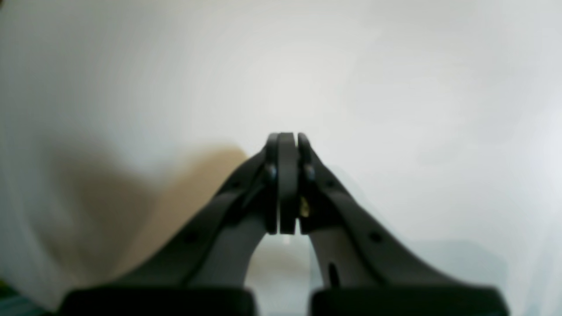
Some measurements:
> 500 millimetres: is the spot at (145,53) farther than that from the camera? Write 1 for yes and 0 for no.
0
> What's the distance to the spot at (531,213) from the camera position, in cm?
12.1 centimetres
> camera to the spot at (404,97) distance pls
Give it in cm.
14.2 centimetres
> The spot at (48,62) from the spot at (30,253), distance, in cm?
20.5 centimetres
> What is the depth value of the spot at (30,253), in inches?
9.9 inches
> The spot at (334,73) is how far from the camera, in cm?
15.6 centimetres
